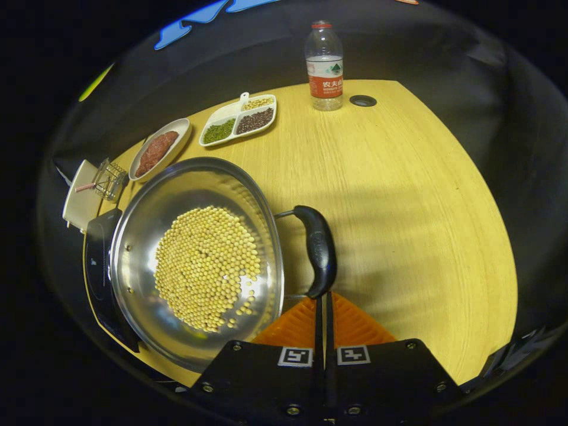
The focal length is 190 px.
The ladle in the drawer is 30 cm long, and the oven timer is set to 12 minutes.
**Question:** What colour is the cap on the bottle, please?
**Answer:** The bottle's cap is red.

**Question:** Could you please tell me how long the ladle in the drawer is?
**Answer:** 30 cm

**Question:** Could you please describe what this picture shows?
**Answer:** A gripper is positioned by the black handle of a metal pan holding yellowish round beans or kernels, with a bottle, a divided dish and a plate of reddish food nearby.

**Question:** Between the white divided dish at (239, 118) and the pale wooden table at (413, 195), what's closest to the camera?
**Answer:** the pale wooden table

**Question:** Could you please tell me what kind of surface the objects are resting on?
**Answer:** They are resting on a light wooden table.

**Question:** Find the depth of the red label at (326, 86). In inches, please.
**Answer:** 9.8 inches

